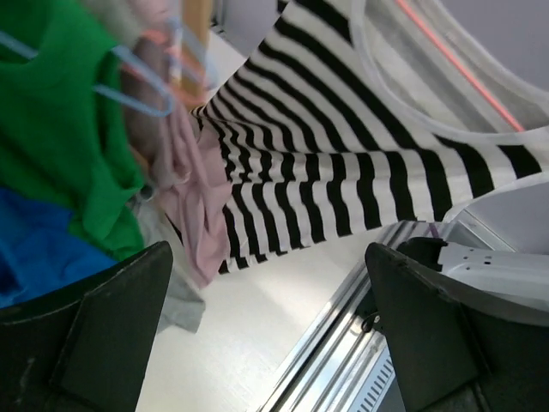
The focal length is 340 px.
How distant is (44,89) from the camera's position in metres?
0.294

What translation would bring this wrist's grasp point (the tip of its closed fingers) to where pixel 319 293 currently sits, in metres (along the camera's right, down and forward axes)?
(0.083, 0.136, 0.470)

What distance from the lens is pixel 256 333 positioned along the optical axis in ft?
1.833

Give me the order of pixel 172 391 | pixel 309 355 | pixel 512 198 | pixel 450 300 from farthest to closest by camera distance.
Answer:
pixel 512 198
pixel 309 355
pixel 172 391
pixel 450 300

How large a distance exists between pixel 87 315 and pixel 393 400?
0.616 metres

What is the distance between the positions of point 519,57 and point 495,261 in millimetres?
348

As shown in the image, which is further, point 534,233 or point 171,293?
point 534,233

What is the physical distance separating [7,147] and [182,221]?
0.248m

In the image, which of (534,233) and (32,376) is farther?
(534,233)

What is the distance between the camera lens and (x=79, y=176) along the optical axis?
1.336ft

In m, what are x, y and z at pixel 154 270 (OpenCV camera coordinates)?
(-0.048, 0.024, 0.131)

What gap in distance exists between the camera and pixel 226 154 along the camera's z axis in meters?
0.579

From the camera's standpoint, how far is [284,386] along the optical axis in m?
0.532

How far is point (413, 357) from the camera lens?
10.5 centimetres

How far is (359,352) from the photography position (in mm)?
587

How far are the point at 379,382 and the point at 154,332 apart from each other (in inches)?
21.90

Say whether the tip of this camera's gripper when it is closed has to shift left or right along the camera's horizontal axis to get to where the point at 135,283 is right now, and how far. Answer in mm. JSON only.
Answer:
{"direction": "left", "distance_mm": 45}

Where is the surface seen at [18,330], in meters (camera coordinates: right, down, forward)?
(-0.048, 0.022, 0.062)

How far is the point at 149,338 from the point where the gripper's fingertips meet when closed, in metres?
0.060

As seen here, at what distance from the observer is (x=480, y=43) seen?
0.573m

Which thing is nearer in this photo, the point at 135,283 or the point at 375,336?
the point at 135,283

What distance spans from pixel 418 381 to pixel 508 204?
79.7 cm

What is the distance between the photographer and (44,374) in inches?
2.69

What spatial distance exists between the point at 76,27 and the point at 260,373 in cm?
50.6

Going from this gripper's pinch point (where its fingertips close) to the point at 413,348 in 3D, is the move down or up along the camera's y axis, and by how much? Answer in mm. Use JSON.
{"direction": "down", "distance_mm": 25}

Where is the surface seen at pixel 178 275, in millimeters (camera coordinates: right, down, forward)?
(-164, 111, 565)

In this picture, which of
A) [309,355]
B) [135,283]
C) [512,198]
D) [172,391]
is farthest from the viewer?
[512,198]
